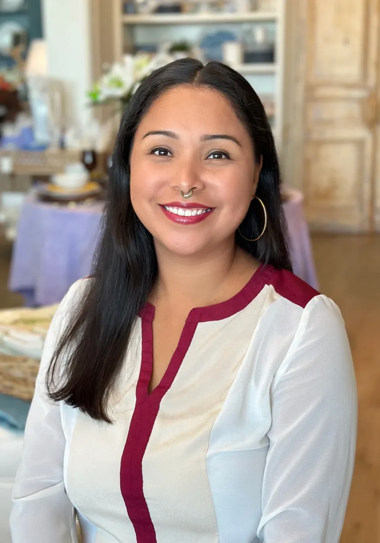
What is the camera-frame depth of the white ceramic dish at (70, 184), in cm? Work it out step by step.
Opposite edges: (52, 181), (87, 182)
True span across the line of sight: about 17.3 cm
Span in the image = sqrt((87 - 52)^2 + (182 - 181)^2) = 35 px
Focal length: about 700 px
Depth = focal length * true span / span in the image = 700 * 17.3 / 35 = 346.0 cm
